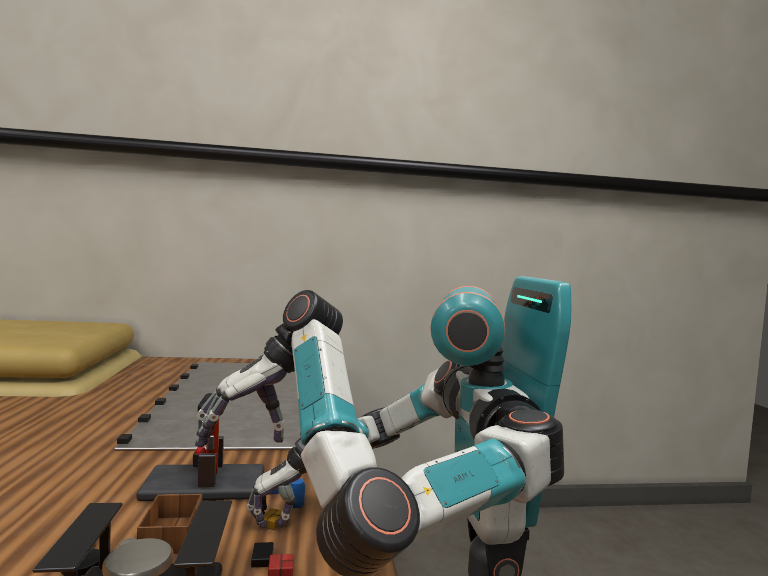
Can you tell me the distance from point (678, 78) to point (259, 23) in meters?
2.497

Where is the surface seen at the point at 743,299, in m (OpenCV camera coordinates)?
(2.326, 0.074, 3.293)

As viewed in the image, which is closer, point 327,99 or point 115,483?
point 115,483

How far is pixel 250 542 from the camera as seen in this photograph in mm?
1083

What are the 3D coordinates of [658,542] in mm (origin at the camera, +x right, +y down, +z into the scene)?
(1524, 1413, 2825)

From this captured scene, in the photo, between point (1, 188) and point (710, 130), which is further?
point (710, 130)

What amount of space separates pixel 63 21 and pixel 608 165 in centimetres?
309.8

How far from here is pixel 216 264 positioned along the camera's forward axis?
2802mm

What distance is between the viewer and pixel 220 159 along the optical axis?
2670 mm

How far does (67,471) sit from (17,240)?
1824mm

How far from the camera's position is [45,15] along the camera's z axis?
2.583 m

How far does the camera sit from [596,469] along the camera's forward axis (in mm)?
3239

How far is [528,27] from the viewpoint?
294.5 cm

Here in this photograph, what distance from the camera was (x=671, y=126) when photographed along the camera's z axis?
3.123 meters

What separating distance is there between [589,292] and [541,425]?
2.566m

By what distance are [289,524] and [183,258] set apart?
1.965 metres

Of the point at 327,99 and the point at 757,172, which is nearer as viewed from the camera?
the point at 327,99

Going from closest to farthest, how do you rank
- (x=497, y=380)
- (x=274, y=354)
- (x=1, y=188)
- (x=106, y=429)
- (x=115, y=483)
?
(x=274, y=354) → (x=497, y=380) → (x=115, y=483) → (x=106, y=429) → (x=1, y=188)

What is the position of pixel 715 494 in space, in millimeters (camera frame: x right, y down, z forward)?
(2165, 1348, 3323)

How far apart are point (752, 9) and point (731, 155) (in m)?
0.891

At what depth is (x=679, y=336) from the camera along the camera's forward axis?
3248mm

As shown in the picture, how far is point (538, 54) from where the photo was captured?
296.7 centimetres

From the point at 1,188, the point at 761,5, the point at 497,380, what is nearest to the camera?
the point at 497,380
